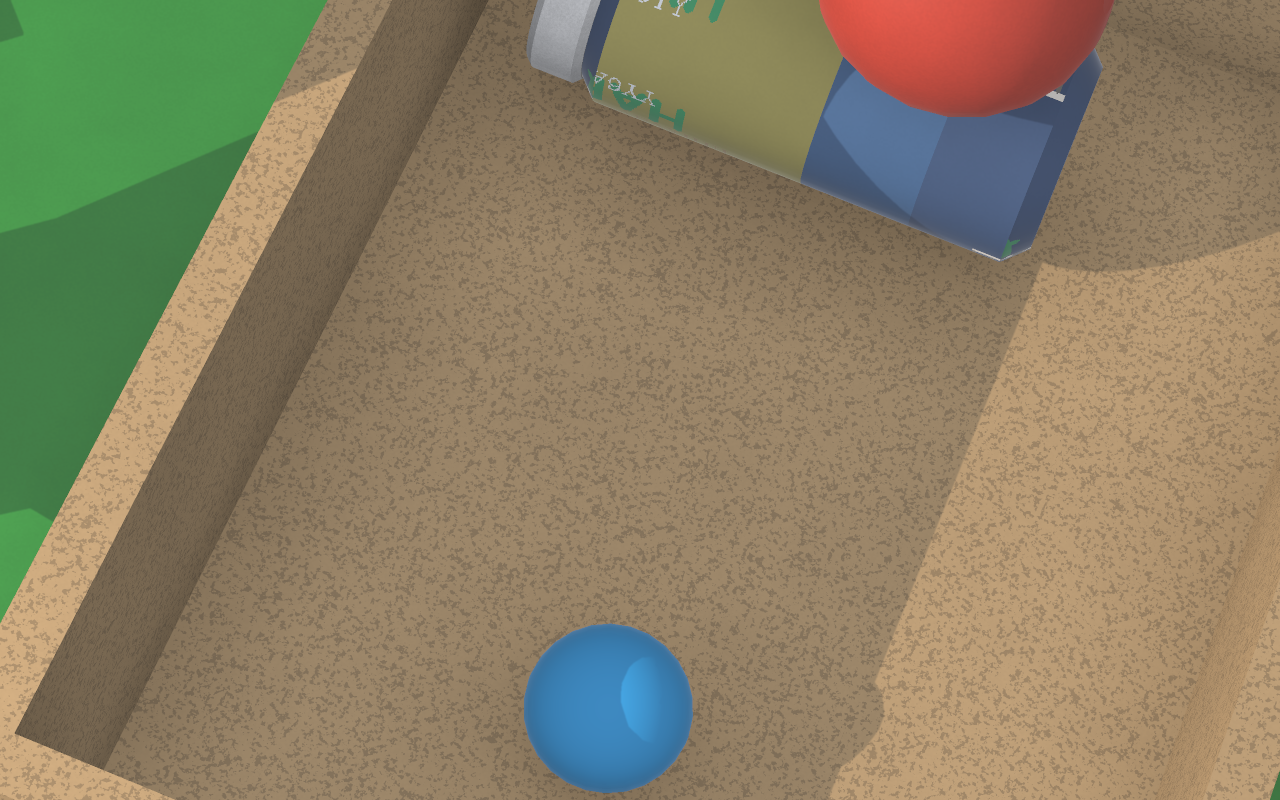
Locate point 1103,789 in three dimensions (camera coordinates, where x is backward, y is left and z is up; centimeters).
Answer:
(-102.6, -11.2, -9.4)

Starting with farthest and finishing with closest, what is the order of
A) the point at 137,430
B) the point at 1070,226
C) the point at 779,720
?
the point at 1070,226, the point at 779,720, the point at 137,430

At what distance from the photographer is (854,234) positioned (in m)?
1.093

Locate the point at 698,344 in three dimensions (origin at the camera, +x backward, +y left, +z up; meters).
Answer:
(-1.071, -0.015, 0.014)

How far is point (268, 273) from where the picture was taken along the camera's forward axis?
0.951m

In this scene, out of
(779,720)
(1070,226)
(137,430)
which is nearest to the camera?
(137,430)

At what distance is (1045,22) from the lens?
0.987 meters

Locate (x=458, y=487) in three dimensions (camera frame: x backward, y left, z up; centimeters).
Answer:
(-104.3, 4.5, -2.2)

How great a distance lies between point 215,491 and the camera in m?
0.997

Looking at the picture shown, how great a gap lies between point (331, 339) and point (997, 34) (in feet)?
0.622

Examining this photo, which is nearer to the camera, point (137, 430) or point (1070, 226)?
point (137, 430)

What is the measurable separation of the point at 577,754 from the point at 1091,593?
0.148 metres

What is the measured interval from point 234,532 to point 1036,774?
20.3 centimetres

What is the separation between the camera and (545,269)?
107.6cm

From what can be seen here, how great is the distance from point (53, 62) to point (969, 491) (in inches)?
10.23

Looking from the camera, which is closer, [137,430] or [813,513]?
[137,430]

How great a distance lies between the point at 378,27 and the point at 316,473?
0.129m

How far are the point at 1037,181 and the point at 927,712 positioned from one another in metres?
0.134

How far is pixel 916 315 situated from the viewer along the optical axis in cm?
108.3

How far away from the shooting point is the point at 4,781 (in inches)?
34.09

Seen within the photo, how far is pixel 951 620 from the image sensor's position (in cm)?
104.3

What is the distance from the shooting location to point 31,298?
1058mm

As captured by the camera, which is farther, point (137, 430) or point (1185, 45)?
point (1185, 45)
